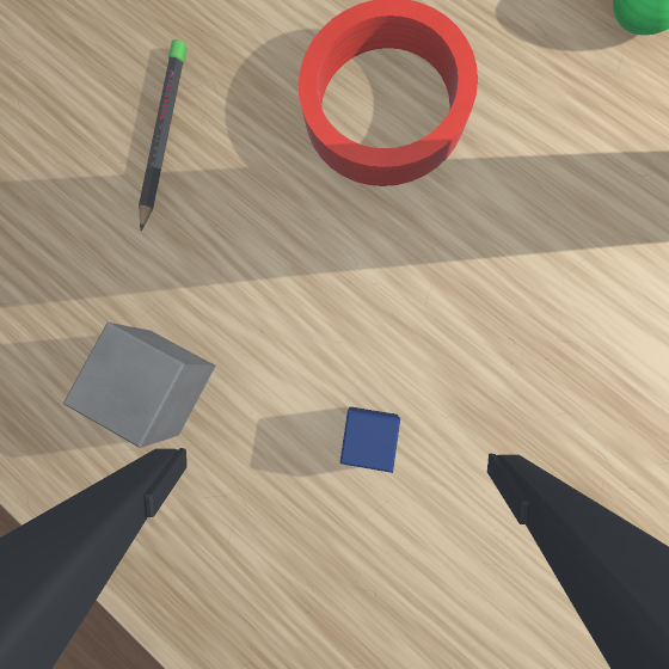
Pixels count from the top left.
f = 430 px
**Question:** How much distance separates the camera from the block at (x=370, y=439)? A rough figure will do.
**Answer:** ~0.21 meters.

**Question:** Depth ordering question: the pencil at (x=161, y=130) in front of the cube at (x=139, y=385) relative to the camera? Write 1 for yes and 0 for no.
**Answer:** 0

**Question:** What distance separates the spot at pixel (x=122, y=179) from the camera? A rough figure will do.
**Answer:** ~0.27 meters.

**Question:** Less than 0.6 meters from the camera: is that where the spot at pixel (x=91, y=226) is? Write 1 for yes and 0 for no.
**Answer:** 1

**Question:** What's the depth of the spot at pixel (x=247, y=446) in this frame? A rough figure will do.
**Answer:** ~0.25 meters.

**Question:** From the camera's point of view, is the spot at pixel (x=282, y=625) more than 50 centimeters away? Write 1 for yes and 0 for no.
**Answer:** 0

